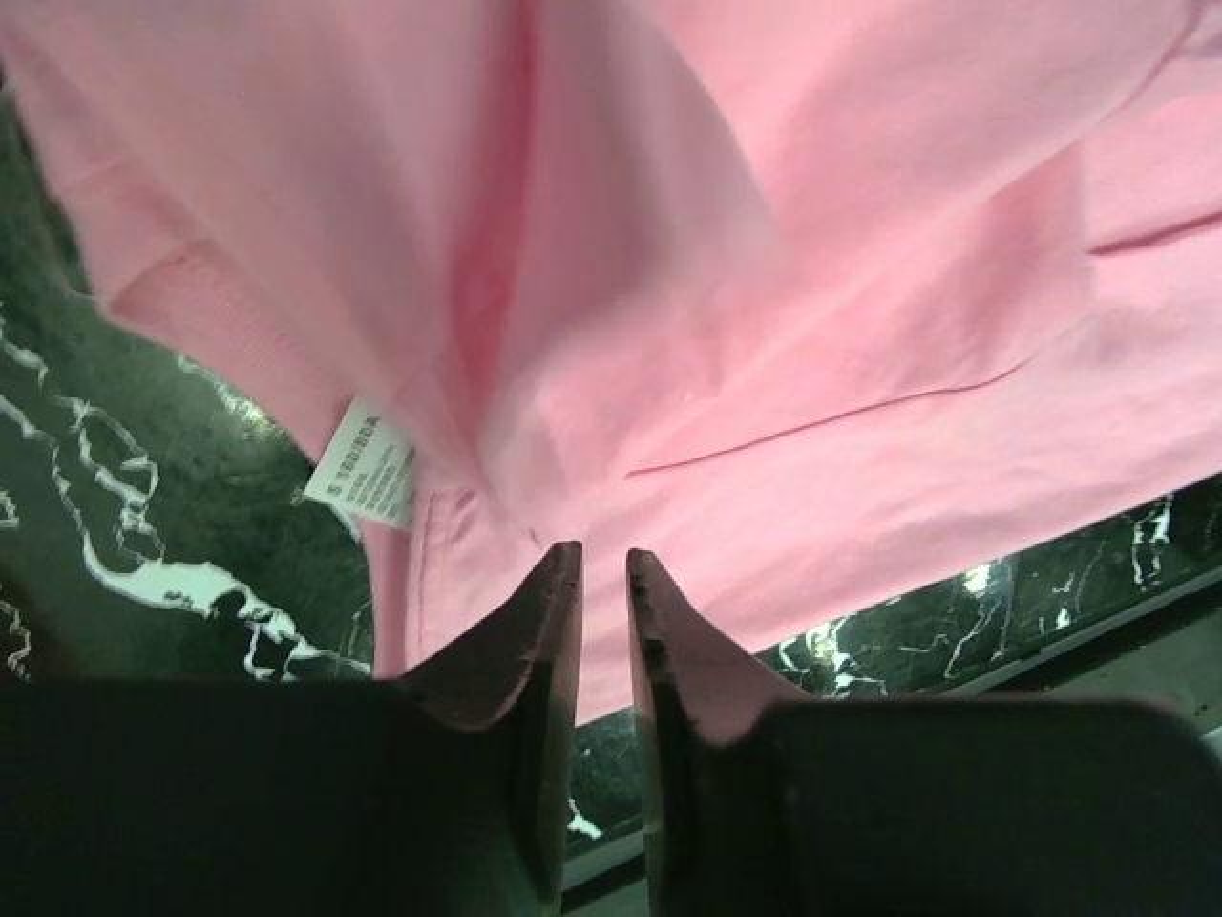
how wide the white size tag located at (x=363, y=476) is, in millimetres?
21

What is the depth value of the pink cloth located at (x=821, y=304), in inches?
6.9

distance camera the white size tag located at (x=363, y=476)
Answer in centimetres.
17.8

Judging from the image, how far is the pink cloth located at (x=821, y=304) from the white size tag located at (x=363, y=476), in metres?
0.116

